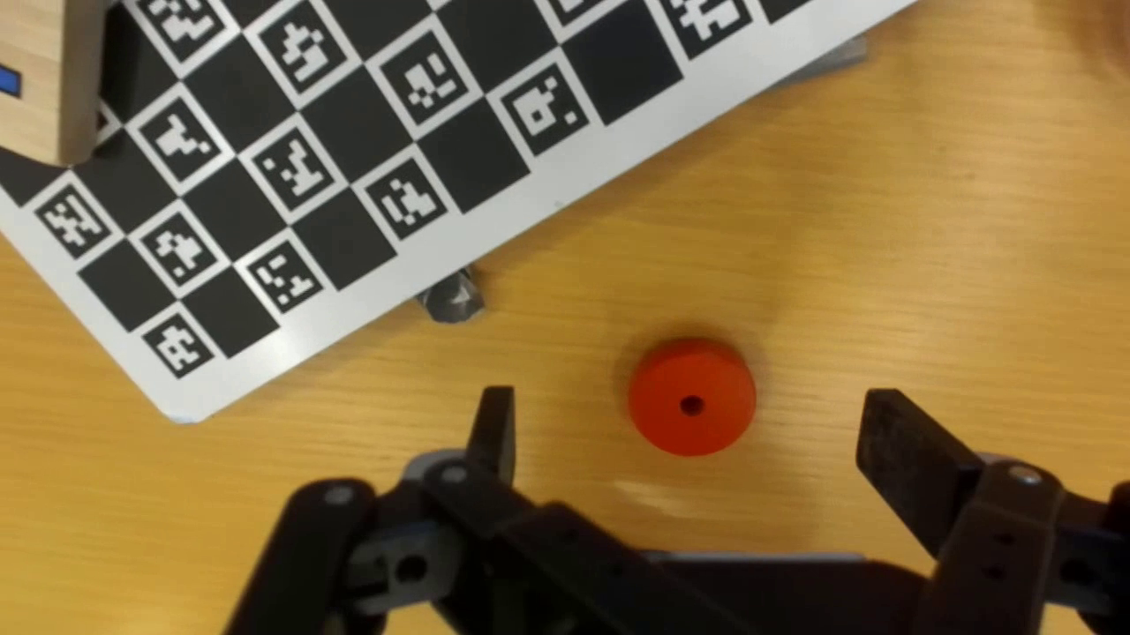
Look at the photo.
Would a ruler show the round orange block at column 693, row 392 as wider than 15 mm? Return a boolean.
True
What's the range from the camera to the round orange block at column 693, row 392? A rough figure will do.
19 cm, roughly.
